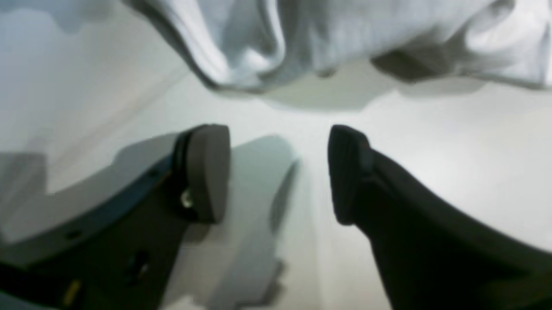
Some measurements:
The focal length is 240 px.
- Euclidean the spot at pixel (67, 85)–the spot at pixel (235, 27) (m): 0.09
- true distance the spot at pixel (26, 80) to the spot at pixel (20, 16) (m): 0.03
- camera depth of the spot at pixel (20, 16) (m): 0.12
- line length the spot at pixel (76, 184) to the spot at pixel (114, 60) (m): 0.06
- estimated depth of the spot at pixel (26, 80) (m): 0.11
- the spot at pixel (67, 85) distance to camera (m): 0.11
